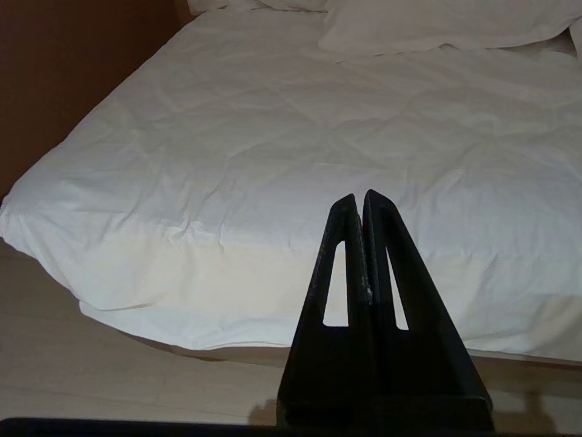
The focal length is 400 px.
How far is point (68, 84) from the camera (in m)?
1.556
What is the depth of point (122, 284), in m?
0.674
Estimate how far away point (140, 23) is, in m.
1.810
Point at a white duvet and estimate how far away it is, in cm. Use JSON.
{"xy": [536, 153], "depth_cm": 65.4}
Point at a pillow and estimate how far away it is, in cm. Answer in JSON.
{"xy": [371, 26], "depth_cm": 96.7}
